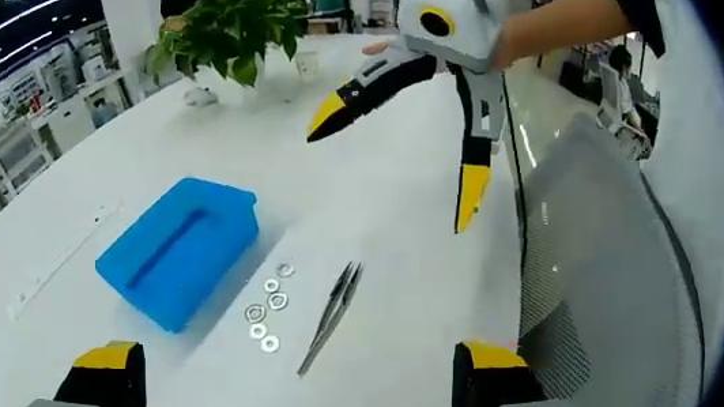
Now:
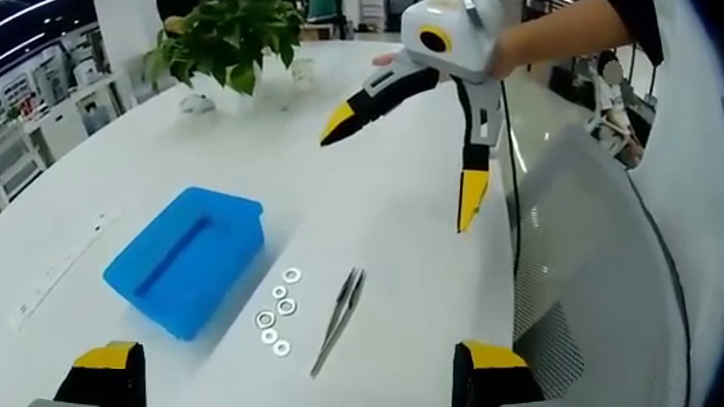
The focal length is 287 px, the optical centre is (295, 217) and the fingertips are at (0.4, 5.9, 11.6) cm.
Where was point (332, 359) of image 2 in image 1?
[322, 355]
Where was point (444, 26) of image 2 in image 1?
[447, 8]
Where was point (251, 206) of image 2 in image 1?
[244, 196]
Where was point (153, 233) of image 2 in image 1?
[146, 223]
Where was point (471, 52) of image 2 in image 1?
[476, 38]
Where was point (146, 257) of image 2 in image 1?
[138, 248]
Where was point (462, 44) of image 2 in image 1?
[466, 28]
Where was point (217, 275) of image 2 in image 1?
[207, 266]
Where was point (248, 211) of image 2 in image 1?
[241, 201]
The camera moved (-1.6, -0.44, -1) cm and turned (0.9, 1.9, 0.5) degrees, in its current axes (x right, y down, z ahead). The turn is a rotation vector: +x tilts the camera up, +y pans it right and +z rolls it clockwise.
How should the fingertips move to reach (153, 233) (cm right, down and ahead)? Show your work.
In image 1: (146, 223)
Lens distortion: too large to triangulate
Estimated depth ≈ 31.3 cm
Right of the camera ≈ -17.1 cm
Down from the camera ≈ 2.0 cm
Offset = (right, down, depth) - fingertips = (-17.1, 2.0, 31.3) - (0.4, 5.9, 11.6) = (-17.5, -3.9, 19.7) cm
Is that point where the fingertips would close? no
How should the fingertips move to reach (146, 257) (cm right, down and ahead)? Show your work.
In image 1: (138, 248)
Lens distortion: large, but it has little effect on this depth
Without the rotation = (138, 248) rotated by (-0.9, -1.9, -0.5) degrees = (125, 255)
Disparity in x = 125 - 146 = -21 px
Pixels from centre = 125 - 295 = -170 px
Depth = (focal length * move right - pixels from centre * move ahead) / disparity = (287 * (-1.6) - (-170) * (-1)) / (-21) = (-459.2 - 170) / (-21) = -629.2 / (-21) = 30.0 cm
Right of the camera ≈ -17.4 cm
Down from the camera ≈ 4.8 cm
Offset = (right, down, depth) - fingertips = (-17.4, 4.8, 30.0) - (0.4, 5.9, 11.6) = (-17.8, -1.1, 18.4) cm
Is that point where the fingertips would close? no
